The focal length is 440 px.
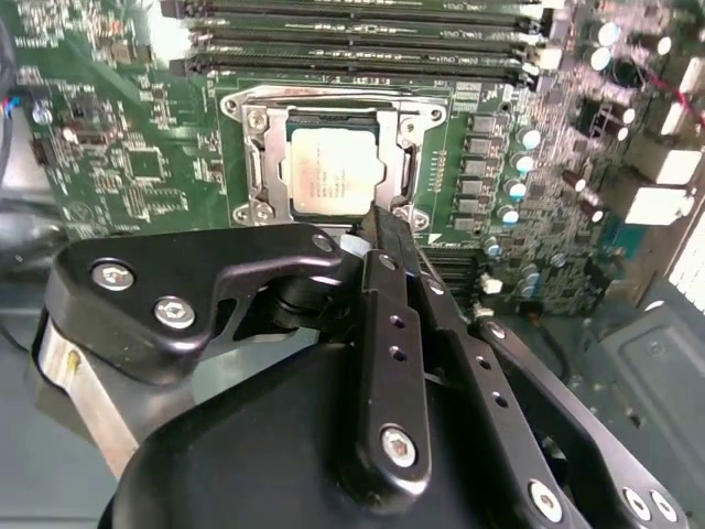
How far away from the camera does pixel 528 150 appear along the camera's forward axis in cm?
21.0

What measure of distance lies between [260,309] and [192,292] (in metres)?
0.032

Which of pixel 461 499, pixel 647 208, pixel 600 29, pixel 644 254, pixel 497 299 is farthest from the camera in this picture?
pixel 497 299

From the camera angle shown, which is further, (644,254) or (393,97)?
(644,254)

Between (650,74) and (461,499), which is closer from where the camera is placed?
(461,499)

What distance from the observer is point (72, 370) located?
72 millimetres

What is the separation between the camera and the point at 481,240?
0.786 feet

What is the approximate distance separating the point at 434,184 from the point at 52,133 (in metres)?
0.186

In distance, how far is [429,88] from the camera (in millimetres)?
194

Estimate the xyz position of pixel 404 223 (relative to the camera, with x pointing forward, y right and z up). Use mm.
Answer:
(159, 20, 14)

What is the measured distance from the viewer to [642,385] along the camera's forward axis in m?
0.190

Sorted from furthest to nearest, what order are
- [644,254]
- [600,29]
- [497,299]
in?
[497,299] → [644,254] → [600,29]

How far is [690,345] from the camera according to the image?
18.6 cm

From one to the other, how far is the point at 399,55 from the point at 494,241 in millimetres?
107

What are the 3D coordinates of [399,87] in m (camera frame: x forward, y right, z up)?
(0.194, 0.022, 0.078)

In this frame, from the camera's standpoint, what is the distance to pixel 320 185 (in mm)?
212

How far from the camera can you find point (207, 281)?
81 mm

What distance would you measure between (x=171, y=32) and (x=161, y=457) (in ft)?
0.549

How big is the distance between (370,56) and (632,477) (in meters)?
0.171

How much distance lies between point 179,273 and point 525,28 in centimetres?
17.2

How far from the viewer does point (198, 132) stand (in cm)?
20.5

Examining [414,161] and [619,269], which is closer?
[414,161]

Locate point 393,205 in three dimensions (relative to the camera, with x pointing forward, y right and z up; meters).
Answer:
(0.224, 0.022, 0.029)
